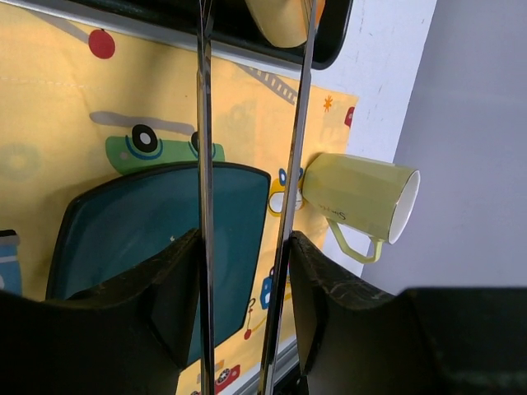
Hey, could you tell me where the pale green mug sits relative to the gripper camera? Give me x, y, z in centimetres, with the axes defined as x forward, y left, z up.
32.5, -11.0, 0.5

